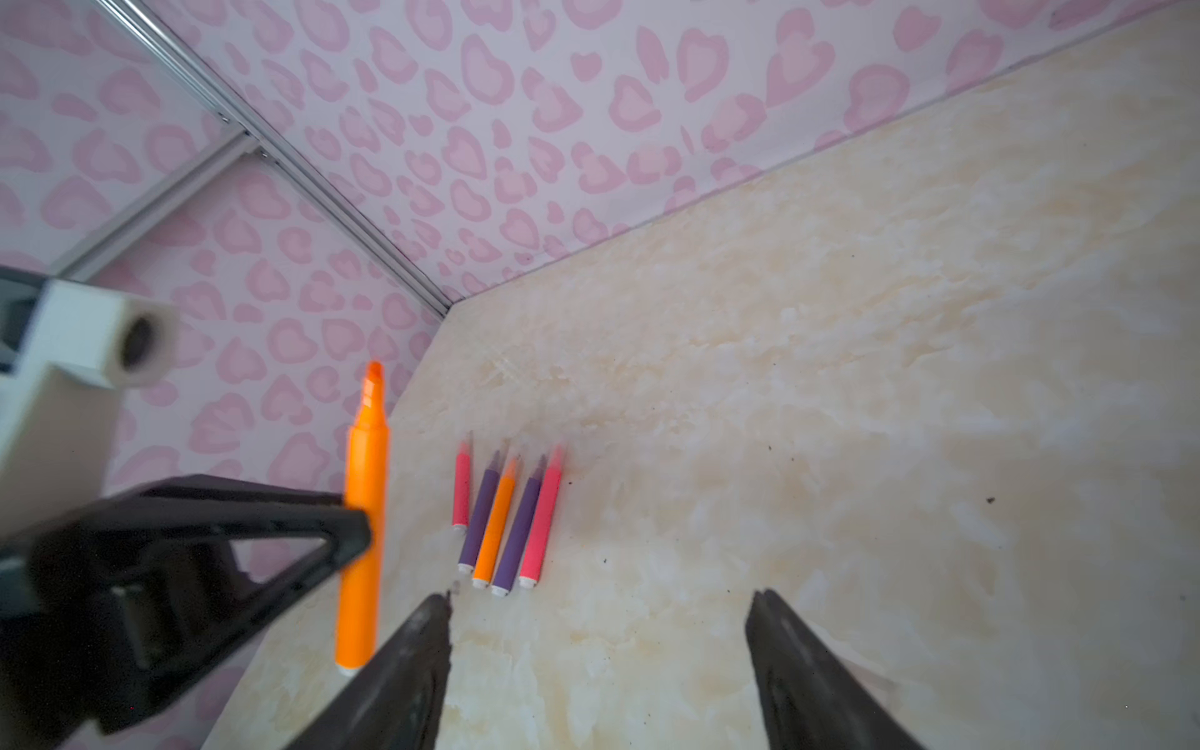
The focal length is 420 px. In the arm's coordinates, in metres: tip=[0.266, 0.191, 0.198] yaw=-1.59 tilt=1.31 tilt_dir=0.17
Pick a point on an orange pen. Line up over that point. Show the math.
Orange pen: at (363, 469)
Going straight down, the gripper lands at: (813, 725)
Gap right in the image: about -0.101 m
Gap up in the image: about 0.065 m
Image right, in the arm's axes = (cos(yaw), sin(yaw)) = (cos(-1.59), sin(-1.59)) = (-0.019, -1.000)
Image up, in the arm's axes = (-sin(yaw), cos(yaw)) = (1.000, -0.019)
Move = gap right * image right + gap up * image up = -0.101 * (-0.019, -1.000) + 0.065 * (1.000, -0.019) = (0.067, 0.100) m
Goal = tip + move = (0.266, 0.191) + (0.067, 0.100) = (0.333, 0.291) m
Length of the move = sqrt(0.067^2 + 0.100^2) = 0.120 m
Lined up to begin with (within 0.02 m)? 0.120 >= 0.02, so no
